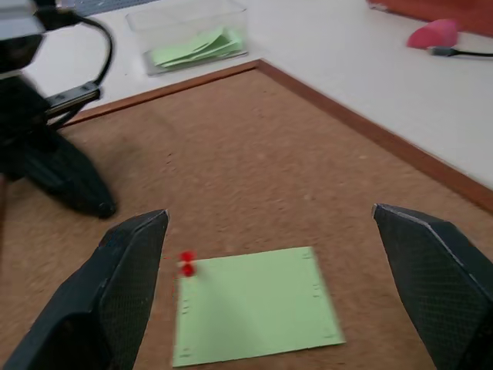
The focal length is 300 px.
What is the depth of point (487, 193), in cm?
18.0
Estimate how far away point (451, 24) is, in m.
0.370
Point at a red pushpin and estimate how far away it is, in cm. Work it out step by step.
Position in the image: (186, 267)
Edge pixels: (186, 251), (188, 276)
Size in pixels = √((188 − 186)² + (276 − 251)²) = 25 px
Real size ≈ 1.3 cm
Depth = focal length × real size / size in pixels = 300 × 1.3 / 25 = 15.6 cm
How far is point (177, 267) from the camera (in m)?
0.161
